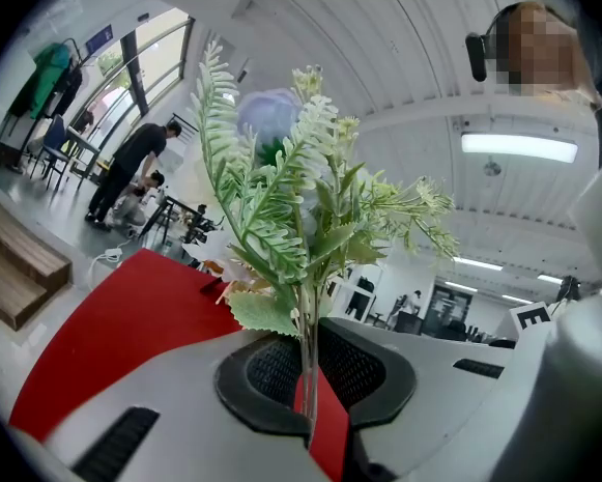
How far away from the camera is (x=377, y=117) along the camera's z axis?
139.8 centimetres

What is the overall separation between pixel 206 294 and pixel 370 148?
2.488 m

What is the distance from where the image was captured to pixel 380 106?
1.324 meters

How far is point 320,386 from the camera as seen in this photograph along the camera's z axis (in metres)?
0.263

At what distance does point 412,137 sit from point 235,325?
2.382 metres

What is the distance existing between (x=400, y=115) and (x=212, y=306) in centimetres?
211.5

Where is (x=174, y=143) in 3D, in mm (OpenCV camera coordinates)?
(-4638, -3546, 4324)

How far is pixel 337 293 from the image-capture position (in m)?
2.349

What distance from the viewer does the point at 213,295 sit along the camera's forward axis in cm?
47.9

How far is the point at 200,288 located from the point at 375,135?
2.370 meters

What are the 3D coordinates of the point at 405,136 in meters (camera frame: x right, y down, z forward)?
(1.268, -1.293, 1.484)

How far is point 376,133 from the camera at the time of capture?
1666 millimetres

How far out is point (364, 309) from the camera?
6.687 feet

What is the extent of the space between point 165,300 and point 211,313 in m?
0.124

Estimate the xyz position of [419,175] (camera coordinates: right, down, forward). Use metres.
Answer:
(1.760, -0.988, 1.903)

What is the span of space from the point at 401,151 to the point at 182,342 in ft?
8.482

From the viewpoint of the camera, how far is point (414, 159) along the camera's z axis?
170.1 centimetres

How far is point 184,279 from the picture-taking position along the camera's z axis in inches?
18.67
